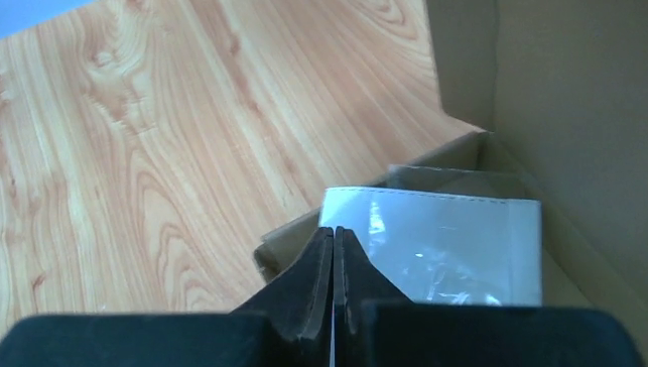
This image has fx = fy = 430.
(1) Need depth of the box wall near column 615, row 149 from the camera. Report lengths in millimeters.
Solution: 141 millimeters.
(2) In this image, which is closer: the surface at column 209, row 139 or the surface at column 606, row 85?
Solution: The surface at column 606, row 85.
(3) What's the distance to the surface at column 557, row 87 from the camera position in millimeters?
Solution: 151 millimeters.
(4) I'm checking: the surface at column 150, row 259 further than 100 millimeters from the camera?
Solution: Yes.
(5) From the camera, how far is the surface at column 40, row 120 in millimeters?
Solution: 308 millimeters.
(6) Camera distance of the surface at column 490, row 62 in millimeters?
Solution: 178 millimeters.
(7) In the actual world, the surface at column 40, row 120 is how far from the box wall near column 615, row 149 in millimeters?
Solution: 343 millimeters.
